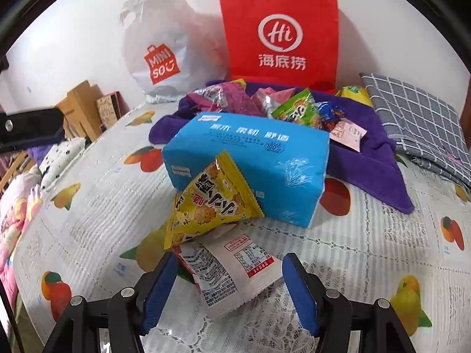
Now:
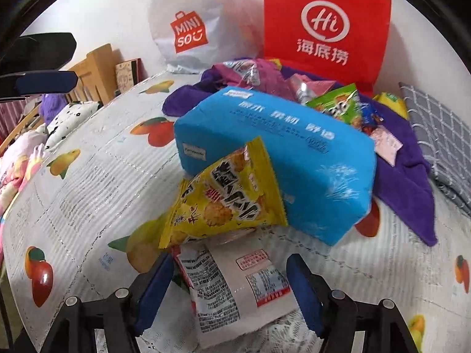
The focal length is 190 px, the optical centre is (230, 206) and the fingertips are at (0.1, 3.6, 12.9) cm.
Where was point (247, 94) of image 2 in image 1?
[217, 117]
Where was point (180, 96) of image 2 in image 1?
[163, 126]
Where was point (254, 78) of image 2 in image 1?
[222, 101]
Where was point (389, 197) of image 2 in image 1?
[356, 179]
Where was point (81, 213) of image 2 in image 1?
[92, 235]
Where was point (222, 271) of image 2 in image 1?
[216, 257]
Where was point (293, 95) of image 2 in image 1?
[259, 108]
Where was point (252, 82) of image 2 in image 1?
[220, 104]
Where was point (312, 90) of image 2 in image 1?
[275, 101]
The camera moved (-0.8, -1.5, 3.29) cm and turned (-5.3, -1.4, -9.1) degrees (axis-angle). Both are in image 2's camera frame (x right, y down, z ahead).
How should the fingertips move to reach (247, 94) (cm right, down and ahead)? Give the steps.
Match in image 1: (217, 117)
Lens distortion: too large to triangulate
Depth ≈ 14.4 cm
Right of the camera ≈ 1.5 cm
Down from the camera ≈ -9.8 cm
Offset = (right, down, depth) - fingertips = (1.5, -9.8, 14.4) - (0.1, 3.6, 12.9) = (1.4, -13.4, 1.5) cm
Between the fingers? no
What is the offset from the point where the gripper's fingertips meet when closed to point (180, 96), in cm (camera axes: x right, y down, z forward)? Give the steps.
Match in image 1: (163, 126)
Lens distortion: too large to triangulate
Depth ≈ 21.6 cm
Right of the camera ≈ -6.6 cm
Down from the camera ≈ -14.6 cm
Offset = (right, down, depth) - fingertips = (-6.6, -14.6, 21.6) - (0.1, 3.6, 12.9) = (-6.7, -18.2, 8.7) cm
Between the fingers? no
